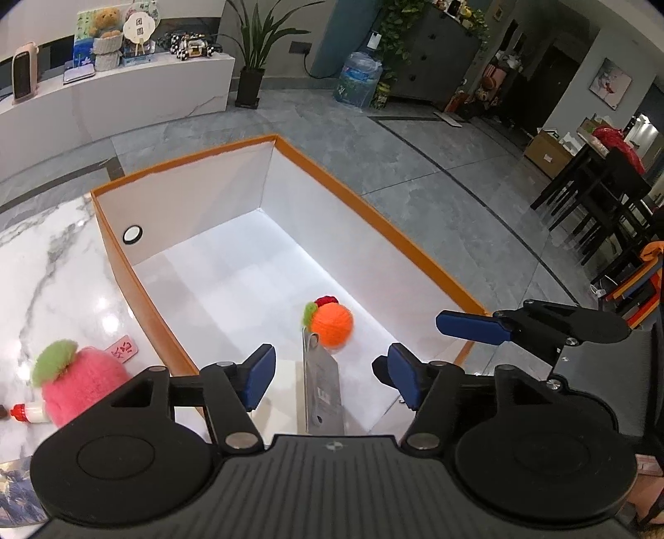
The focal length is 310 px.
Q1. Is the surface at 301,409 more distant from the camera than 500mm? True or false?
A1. False.

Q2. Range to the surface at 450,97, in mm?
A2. 2663mm.

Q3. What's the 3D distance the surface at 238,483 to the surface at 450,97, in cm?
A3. 347cm.

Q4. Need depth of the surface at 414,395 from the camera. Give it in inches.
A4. 4in.

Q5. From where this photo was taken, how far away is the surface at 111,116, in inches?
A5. 37in.

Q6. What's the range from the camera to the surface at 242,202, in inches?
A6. 14in.

